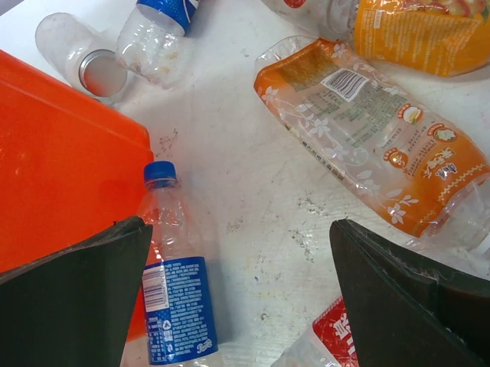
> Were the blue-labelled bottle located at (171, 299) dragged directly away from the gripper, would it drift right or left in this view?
left
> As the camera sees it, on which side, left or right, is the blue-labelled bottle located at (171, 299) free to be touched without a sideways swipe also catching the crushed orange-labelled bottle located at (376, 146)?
left
